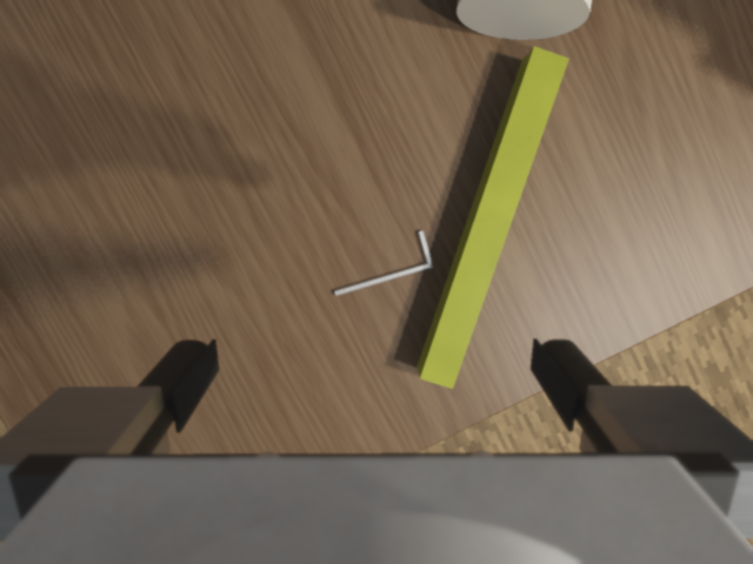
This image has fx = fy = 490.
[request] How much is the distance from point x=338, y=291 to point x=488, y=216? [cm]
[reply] roughly 9.4 cm
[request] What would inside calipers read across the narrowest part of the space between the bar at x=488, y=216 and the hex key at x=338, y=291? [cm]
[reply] roughly 1.0 cm
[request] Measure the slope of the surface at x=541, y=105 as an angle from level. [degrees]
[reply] roughly 0 degrees
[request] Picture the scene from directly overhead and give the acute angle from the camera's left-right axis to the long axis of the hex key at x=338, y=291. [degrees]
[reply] roughly 17 degrees
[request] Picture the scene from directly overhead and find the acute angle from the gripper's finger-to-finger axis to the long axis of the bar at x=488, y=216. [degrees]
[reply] roughly 72 degrees
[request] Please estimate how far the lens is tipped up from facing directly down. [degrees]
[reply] roughly 7 degrees
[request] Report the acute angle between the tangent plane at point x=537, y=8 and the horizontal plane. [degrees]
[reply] roughly 90 degrees
